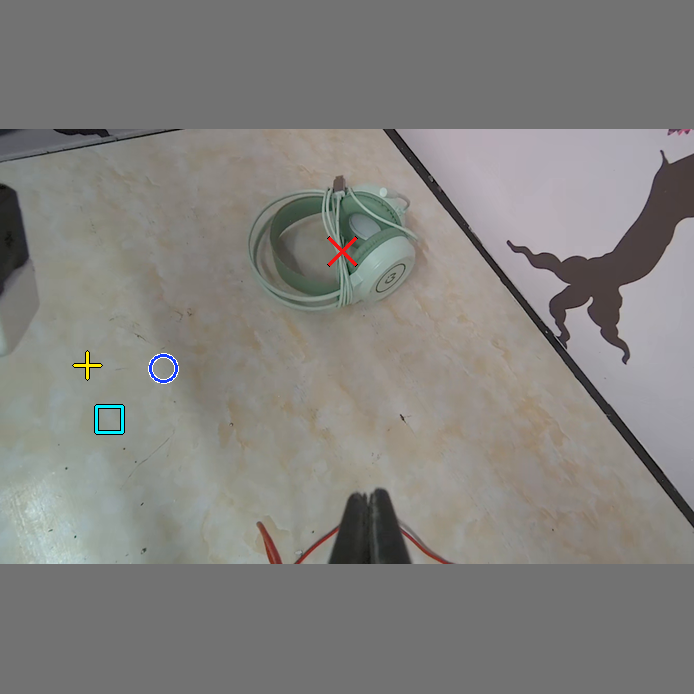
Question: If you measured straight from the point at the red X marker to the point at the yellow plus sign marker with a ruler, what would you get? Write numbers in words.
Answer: thirty-one centimetres

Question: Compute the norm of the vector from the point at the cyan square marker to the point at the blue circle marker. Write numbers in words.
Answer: seven centimetres

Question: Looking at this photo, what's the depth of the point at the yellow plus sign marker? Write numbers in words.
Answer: forty-one centimetres

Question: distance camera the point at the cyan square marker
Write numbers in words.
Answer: thirty-nine centimetres

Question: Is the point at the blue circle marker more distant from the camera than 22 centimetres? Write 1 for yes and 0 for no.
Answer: 1

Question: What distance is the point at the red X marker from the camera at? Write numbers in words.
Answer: forty-four centimetres

